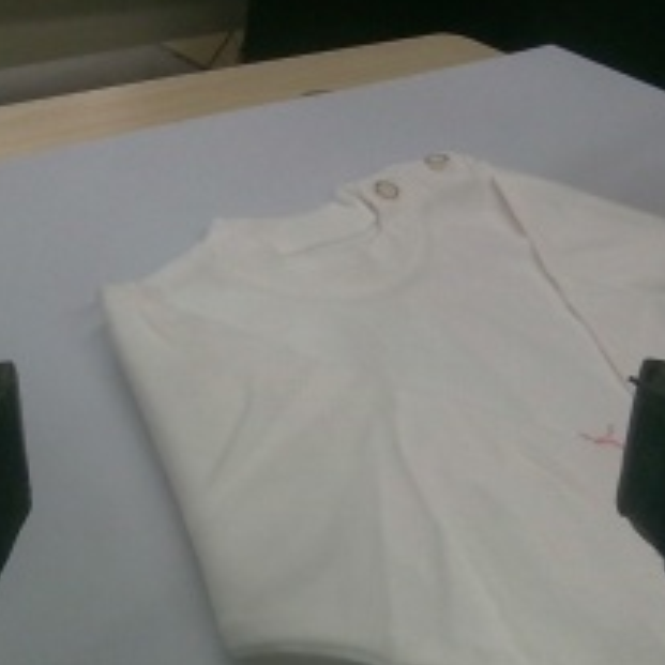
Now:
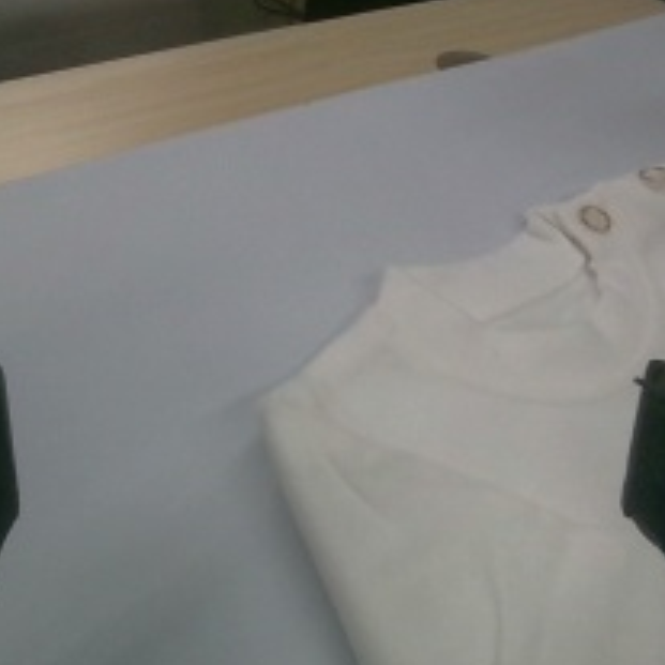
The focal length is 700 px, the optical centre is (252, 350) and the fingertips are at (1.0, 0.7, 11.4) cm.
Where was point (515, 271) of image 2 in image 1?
[319, 223]
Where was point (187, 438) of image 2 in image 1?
[50, 323]
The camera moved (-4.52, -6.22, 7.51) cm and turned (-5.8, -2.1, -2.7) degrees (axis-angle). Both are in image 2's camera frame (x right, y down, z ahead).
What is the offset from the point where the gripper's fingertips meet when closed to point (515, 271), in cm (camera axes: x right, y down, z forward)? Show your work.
Match in image 1: (319, 223)
Lens distortion: small
With the camera's turn undone = (319, 223) rotated by (5.8, 2.1, 2.7) degrees = (355, 152)
Parallax in x = 355 - 515 = -160 px
Pixels from centre = 355 - 252 = 103 px
Depth = (focal length * move right - pixels from centre * move ahead) / parallax = (700 * (-4.52) - 103 * 7.51) / (-160) = (-3164 - 773.53) / (-160) = -3937.53 / (-160) = 24.6 cm
Right of the camera = (x - centre x) * depth / focal length = (515 - 252) * 24.6 / 700 = 9.2 cm
Down from the camera = (y - centre y) * depth / focal length = (271 - 350) * 24.6 / 700 = -2.8 cm
From the fingertips = (right, down, depth) - fingertips = (9.2, -2.8, 24.6) - (1.0, 0.7, 11.4) = (8.2, -3.5, 13.2) cm
Would the fingertips close on that exact spot? no
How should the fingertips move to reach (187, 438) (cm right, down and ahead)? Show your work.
Match in image 1: (50, 323)
Lens distortion: small
With the camera's turn undone = (50, 323) rotated by (5.8, 2.1, 2.7) degrees = (79, 243)
Parallax in y = 243 - 438 = -195 px
Pixels from centre = 243 - 350 = -107 px
Depth = (focal length * move down - pixels from centre * move ahead) / parallax = (700 * (-6.22) - (-107) * 7.51) / (-195) = (-4354 - (-803.57)) / (-195) = -3550.43 / (-195) = 18.2 cm
Right of the camera = (x - centre x) * depth / focal length = (187 - 252) * 18.2 / 700 = -1.7 cm
Down from the camera = (y - centre y) * depth / focal length = (438 - 350) * 18.2 / 700 = 2.3 cm
From the fingertips = (right, down, depth) - fingertips = (-1.7, 2.3, 18.2) - (1.0, 0.7, 11.4) = (-2.7, 1.6, 6.8) cm
Would the fingertips close on that exact spot? no
